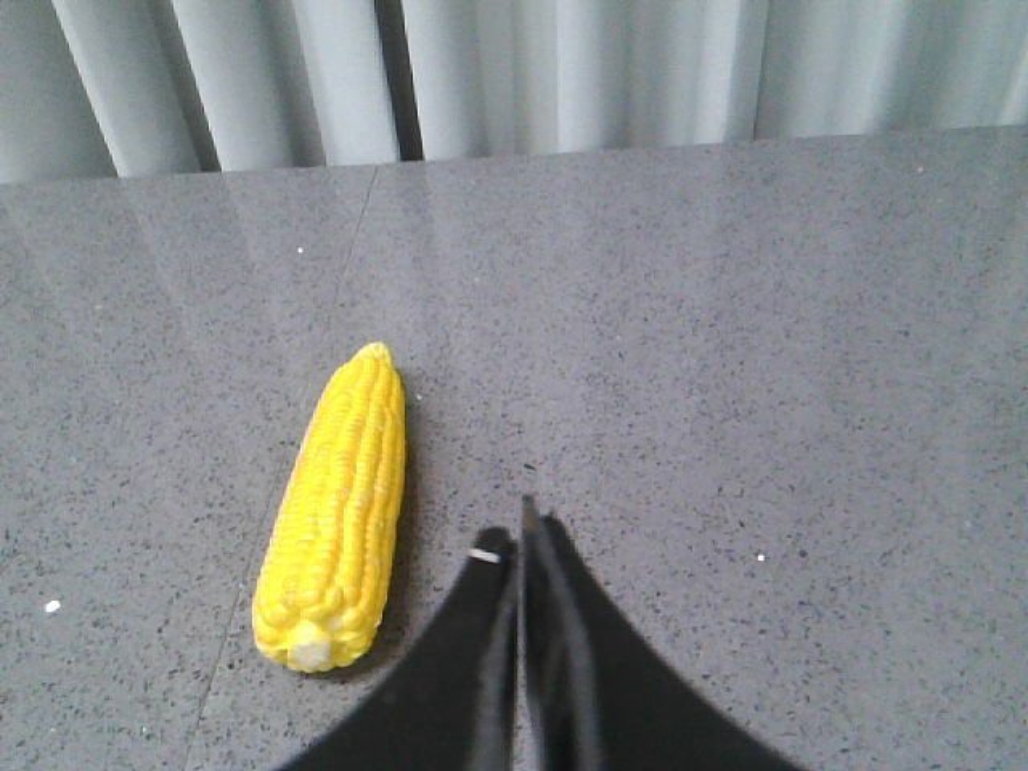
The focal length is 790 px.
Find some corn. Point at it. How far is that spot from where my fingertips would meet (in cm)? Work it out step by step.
Where the fingertips would meet: pixel (529, 584), depth ≈ 11.7 cm
Corn: pixel (323, 585), depth ≈ 27.7 cm
Forward = object depth - fingertip depth = 27.7 - 11.7 = 16.0 cm
Right of the fingertips ≈ -6.8 cm
Down from the fingertips ≈ 4.4 cm
Distance = √(forward² + right² + down²) = √(16.0² + (-6.8)² + 4.4²) = 17.9 cm
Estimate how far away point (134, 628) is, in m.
0.325
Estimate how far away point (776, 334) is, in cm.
44.8
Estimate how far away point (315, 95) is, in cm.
64.7
